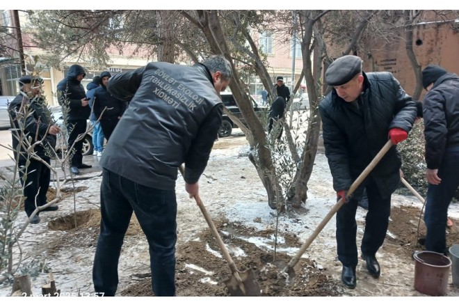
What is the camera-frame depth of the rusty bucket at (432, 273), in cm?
255.3
